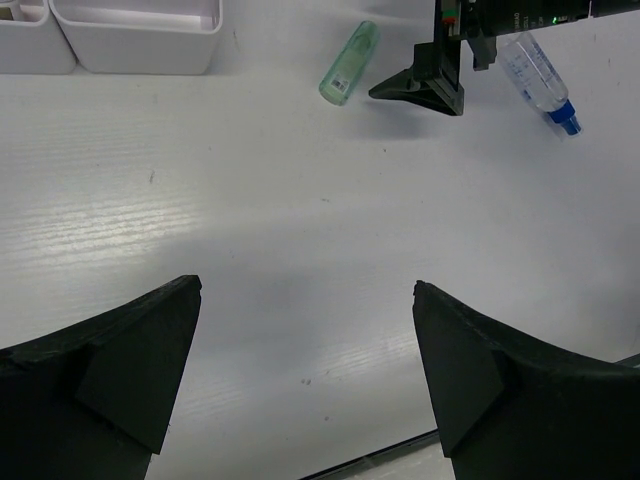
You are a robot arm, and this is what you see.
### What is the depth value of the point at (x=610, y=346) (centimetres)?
48.1 cm

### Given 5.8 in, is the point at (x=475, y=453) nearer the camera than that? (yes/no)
yes

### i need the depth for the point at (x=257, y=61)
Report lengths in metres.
0.329 m

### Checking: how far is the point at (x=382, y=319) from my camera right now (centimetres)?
37.0 cm

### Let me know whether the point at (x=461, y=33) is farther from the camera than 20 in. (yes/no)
no

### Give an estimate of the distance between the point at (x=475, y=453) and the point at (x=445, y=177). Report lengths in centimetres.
33.9 cm

